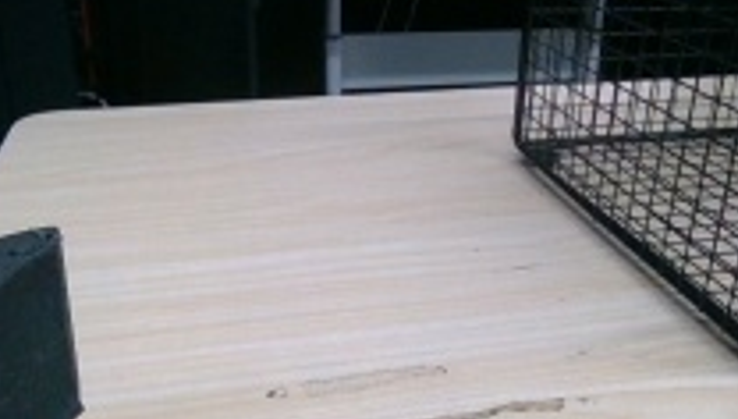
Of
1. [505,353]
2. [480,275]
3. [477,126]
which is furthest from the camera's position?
[477,126]

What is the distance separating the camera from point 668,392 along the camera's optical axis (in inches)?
9.32

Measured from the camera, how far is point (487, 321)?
27.4cm

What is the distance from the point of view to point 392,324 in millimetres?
271

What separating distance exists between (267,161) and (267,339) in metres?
0.169

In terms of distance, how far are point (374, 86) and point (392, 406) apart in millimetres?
1963

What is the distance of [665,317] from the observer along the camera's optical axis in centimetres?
27.7

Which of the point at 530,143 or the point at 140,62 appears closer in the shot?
the point at 530,143

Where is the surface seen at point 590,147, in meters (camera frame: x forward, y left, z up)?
(0.422, -0.122, 0.034)

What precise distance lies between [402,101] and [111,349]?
1.002 feet

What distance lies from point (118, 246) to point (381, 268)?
4.34 inches

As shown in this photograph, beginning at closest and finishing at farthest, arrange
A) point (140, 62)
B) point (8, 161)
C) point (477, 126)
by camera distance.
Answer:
1. point (8, 161)
2. point (477, 126)
3. point (140, 62)

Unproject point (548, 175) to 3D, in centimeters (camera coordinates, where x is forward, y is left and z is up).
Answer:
(38.6, -9.0, 1.7)

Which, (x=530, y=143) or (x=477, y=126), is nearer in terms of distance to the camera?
(x=530, y=143)

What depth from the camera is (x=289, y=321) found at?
0.273 m

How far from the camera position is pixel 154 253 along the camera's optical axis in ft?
1.045

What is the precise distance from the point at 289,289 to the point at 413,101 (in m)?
0.252

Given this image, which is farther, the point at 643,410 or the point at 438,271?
the point at 438,271

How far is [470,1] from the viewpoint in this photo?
218.9cm

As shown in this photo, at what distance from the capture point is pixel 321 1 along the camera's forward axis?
2.002 m

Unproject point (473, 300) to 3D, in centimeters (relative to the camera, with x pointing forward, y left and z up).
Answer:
(28.8, -3.9, -3.4)

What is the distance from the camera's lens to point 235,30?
1.643 metres

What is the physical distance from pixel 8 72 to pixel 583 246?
135.8cm
